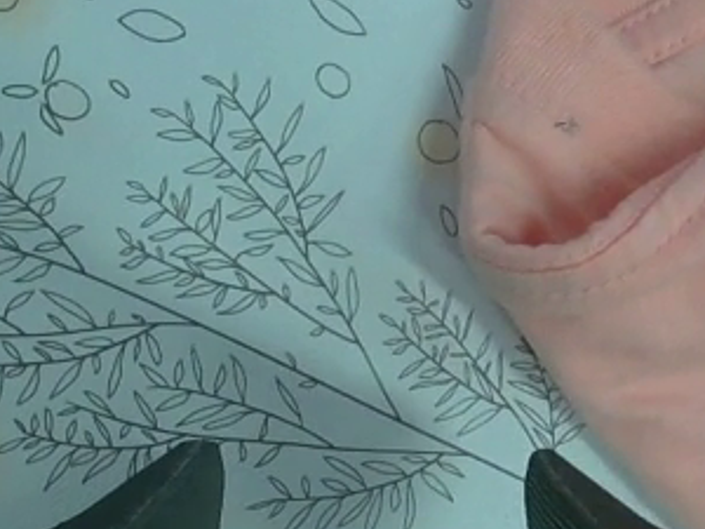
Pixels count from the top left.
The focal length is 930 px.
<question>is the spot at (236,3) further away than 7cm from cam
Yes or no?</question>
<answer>Yes</answer>
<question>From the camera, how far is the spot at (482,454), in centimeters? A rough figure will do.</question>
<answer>18cm</answer>
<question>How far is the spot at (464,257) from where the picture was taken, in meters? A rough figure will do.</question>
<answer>0.17m</answer>
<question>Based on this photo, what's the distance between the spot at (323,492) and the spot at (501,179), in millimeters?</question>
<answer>65mm</answer>
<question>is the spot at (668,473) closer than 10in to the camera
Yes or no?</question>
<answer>Yes</answer>
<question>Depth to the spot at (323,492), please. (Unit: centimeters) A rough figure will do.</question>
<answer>17cm</answer>
